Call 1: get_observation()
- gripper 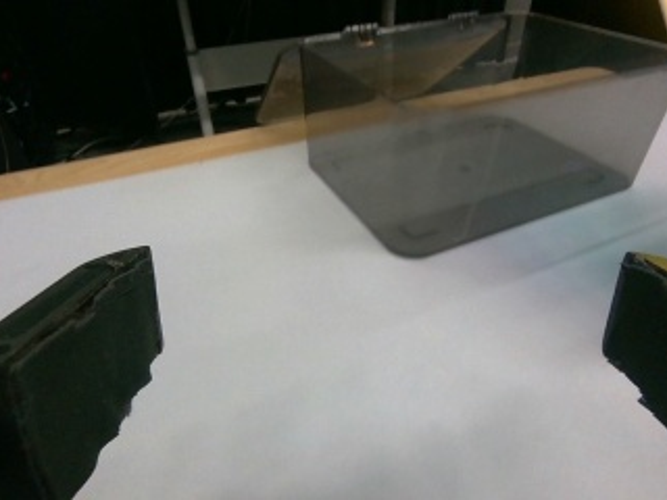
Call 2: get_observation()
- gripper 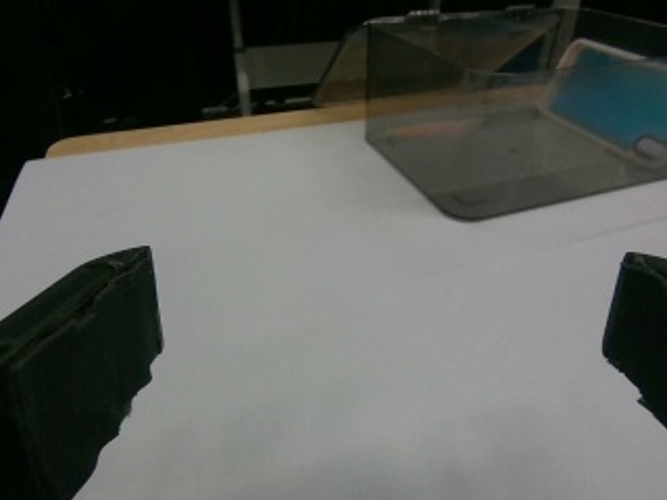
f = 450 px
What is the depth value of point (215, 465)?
around 17.4cm
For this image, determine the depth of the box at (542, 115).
around 27.5cm
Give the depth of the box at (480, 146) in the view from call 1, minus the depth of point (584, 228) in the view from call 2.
-4.6cm
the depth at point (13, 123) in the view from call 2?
around 125.1cm
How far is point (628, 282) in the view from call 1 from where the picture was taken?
around 7.5cm
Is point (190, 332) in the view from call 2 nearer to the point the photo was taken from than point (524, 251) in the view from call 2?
yep
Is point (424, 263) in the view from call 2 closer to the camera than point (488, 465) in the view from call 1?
nope
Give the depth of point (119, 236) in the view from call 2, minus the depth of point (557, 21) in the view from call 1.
-8.6cm
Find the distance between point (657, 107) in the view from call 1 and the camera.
around 30.6cm
